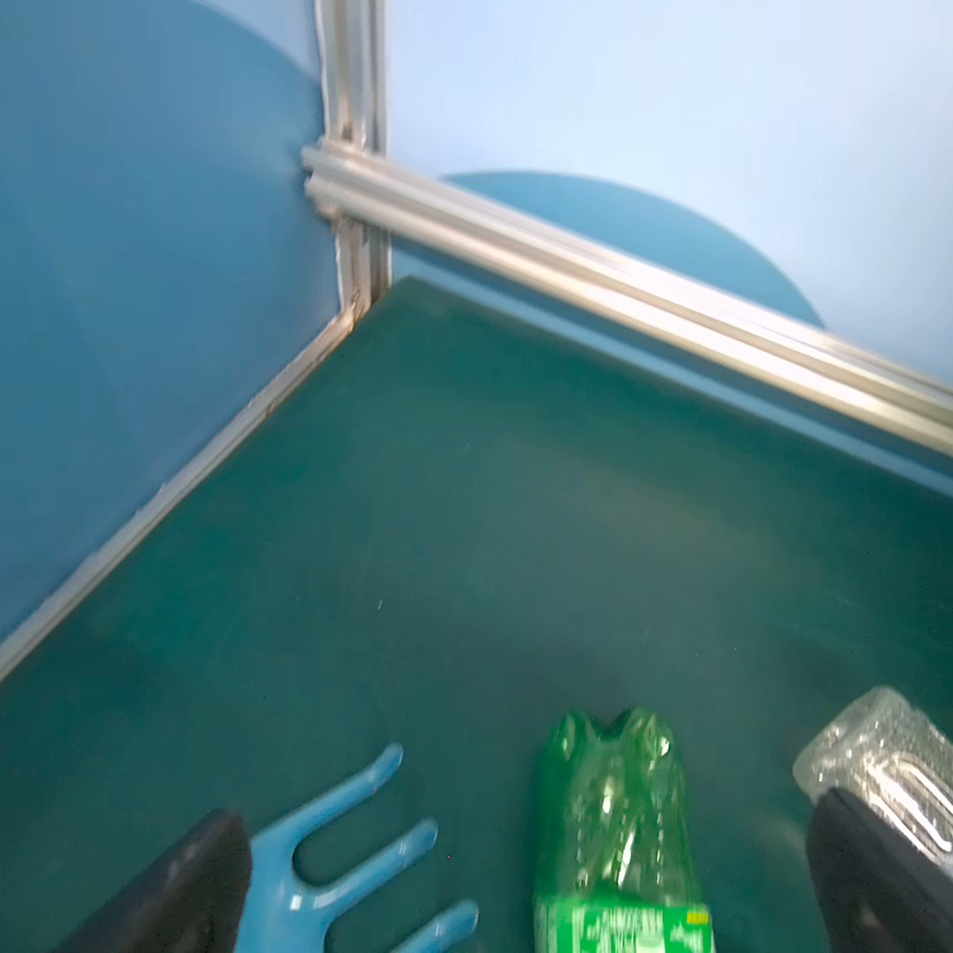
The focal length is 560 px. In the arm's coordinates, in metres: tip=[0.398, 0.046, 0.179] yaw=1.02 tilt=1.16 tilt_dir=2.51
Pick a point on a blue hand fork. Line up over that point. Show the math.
Blue hand fork: pixel (291, 909)
Where the gripper would land: (434, 921)
Offset right in the picture ~ -0.055 m
Offset up in the picture ~ 0.003 m
Picture right, in the arm's axes = (cos(yaw), sin(yaw)) = (cos(1.02), sin(1.02)) = (0.523, 0.852)
Picture up, in the arm's axes = (-sin(yaw), cos(yaw)) = (-0.852, 0.523)
Move = offset right * picture right + offset up * picture up = -0.055 * (0.523, 0.852) + 0.003 * (-0.852, 0.523) = (-0.031, -0.045) m
Goal = tip + move = (0.398, 0.046) + (-0.031, -0.045) = (0.367, 0.001) m
Length of the move = sqrt((-0.031)**2 + (-0.045)**2) = 0.055 m
Lined up before moving (within 0.02 m)? 0.055 >= 0.02, so no
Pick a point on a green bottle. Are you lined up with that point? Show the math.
Green bottle: pixel (616, 868)
Where the gripper would land: (434, 921)
Offset right in the picture ~ 0.064 m
Offset up in the picture ~ 0.012 m
Picture right, in the arm's axes = (cos(yaw), sin(yaw)) = (cos(1.02), sin(1.02)) = (0.523, 0.852)
Picture up, in the arm's axes = (-sin(yaw), cos(yaw)) = (-0.852, 0.523)
Move = offset right * picture right + offset up * picture up = 0.064 * (0.523, 0.852) + 0.012 * (-0.852, 0.523) = (0.023, 0.061) m
Goal = tip + move = (0.398, 0.046) + (0.023, 0.061) = (0.421, 0.107) m
Length of the move = sqrt(0.023**2 + 0.061**2) = 0.065 m
Lined up (within 0.02 m)? 0.065 >= 0.02, so no
